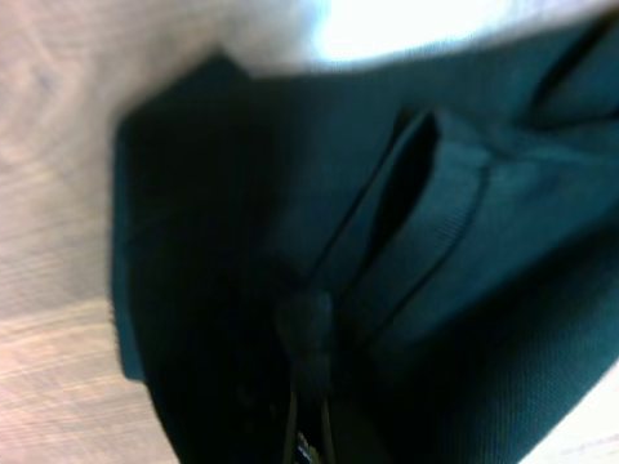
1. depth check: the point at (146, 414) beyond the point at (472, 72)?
Yes.
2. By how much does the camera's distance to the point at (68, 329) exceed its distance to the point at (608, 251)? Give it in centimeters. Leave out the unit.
3.7
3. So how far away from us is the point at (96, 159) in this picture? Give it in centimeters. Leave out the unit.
20.9
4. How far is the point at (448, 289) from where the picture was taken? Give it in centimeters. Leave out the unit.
22.8
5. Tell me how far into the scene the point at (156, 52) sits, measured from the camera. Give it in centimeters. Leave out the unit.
19.0
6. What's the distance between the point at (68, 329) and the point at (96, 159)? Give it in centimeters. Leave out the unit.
11.0
